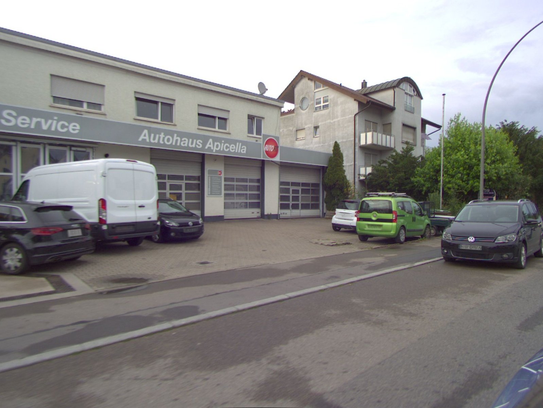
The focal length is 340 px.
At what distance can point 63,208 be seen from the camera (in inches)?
298

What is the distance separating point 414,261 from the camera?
8.84m

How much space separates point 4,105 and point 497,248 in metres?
15.5

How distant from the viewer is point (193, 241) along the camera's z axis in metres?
11.5

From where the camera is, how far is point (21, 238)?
654 cm

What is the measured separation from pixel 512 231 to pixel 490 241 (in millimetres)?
556

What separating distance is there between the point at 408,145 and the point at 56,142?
2321 cm

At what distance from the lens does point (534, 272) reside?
7.53m

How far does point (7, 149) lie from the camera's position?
12342 mm

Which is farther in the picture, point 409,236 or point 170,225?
point 409,236

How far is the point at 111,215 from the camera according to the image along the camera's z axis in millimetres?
8688

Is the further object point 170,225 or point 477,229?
point 170,225

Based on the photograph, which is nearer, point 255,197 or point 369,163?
point 255,197

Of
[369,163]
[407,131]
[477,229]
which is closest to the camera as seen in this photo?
[477,229]

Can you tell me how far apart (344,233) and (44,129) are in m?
12.7

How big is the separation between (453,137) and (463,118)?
2.10m

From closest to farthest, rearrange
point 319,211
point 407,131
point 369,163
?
point 319,211 → point 369,163 → point 407,131

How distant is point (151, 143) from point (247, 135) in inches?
252

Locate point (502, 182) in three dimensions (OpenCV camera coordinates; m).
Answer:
(14.26, -1.30, 21.24)

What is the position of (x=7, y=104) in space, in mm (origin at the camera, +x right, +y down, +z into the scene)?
(-9226, -3337, 11486)

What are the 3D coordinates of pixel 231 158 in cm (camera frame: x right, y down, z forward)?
(-232, -251, 1942)

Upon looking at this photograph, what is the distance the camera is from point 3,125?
11430mm

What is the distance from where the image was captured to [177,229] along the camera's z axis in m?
11.0
